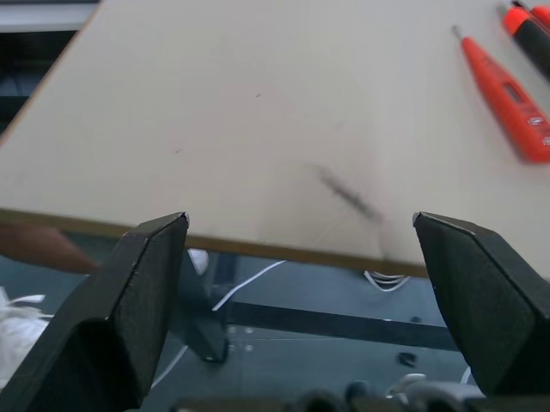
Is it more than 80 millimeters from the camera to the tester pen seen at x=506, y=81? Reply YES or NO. YES.
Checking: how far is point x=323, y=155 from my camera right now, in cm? 17 centimeters.
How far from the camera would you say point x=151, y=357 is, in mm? 73 millimeters.
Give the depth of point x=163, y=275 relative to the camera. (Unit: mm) 82 millimeters.
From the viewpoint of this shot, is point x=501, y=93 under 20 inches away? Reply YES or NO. YES.
